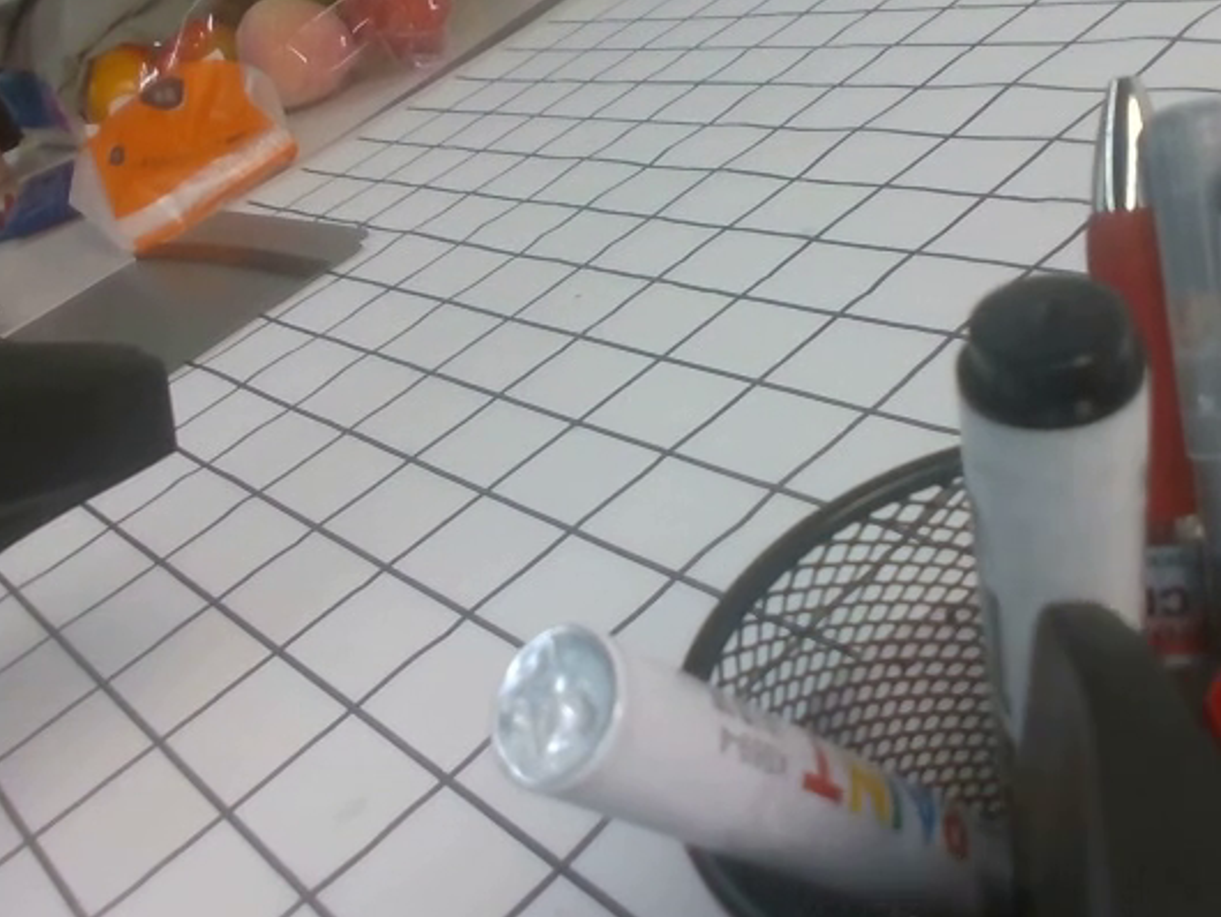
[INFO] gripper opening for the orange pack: 3.2 inches
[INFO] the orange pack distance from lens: 32.4 inches
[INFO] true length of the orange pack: 5.2 inches
